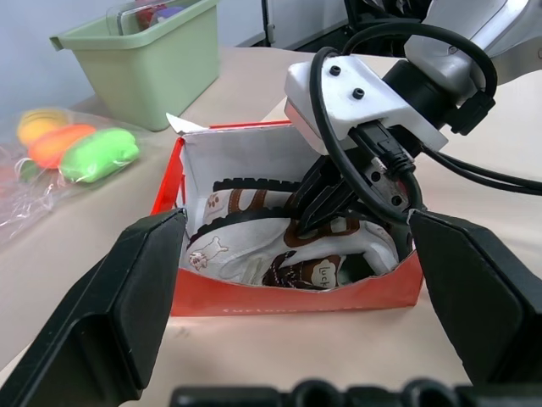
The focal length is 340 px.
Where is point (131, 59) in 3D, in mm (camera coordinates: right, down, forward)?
(-174, -180, 414)

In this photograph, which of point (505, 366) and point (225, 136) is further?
point (225, 136)

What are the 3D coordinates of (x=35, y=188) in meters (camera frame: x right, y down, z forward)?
(-0.265, -0.017, 0.372)

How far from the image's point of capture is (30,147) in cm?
42.3

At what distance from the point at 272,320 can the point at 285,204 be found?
8.6cm

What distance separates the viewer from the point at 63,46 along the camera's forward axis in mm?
422

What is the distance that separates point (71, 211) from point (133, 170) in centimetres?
8.5

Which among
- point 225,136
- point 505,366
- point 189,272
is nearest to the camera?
point 505,366

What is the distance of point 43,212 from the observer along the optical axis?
1.169 ft

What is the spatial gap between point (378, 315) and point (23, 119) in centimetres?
52.4

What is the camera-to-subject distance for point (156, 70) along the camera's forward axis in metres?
0.45

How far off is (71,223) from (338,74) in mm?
318

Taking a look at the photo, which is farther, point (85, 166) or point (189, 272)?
point (85, 166)

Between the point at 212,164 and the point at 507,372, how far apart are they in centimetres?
26.5

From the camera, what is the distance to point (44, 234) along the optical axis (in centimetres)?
34.2

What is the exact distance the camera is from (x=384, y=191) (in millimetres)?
169

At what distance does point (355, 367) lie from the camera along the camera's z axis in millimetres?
214

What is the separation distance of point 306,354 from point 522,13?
0.23 m

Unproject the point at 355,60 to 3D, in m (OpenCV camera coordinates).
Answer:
(0.045, -0.078, 0.180)

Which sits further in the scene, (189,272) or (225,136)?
(225,136)

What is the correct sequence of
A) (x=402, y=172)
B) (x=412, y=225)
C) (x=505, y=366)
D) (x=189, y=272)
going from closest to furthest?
(x=505, y=366)
(x=412, y=225)
(x=402, y=172)
(x=189, y=272)

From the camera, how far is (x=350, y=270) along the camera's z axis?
8.78 inches

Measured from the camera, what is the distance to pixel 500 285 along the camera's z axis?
0.06 meters
